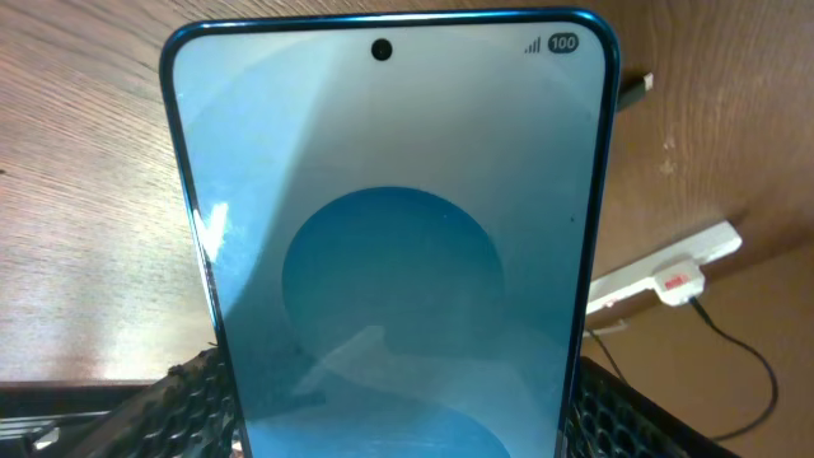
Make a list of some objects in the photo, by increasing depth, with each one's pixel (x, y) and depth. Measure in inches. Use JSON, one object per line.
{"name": "white power plug", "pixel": [674, 285], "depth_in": 18.3}
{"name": "white power strip", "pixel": [673, 271], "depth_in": 18.6}

